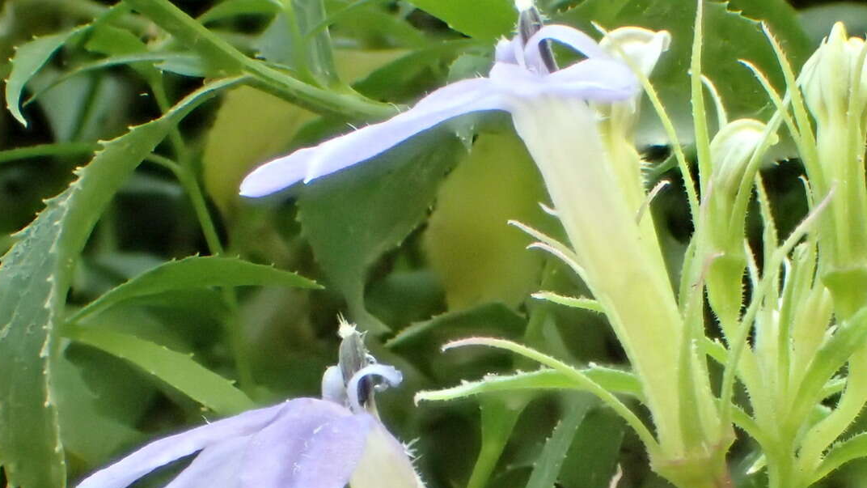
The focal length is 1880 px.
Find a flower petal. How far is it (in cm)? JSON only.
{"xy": [374, 137], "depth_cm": 8.8}
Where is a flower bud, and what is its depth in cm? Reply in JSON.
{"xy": [843, 163], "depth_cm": 9.6}
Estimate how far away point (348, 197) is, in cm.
14.4
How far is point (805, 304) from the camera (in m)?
0.098
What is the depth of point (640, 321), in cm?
9.6
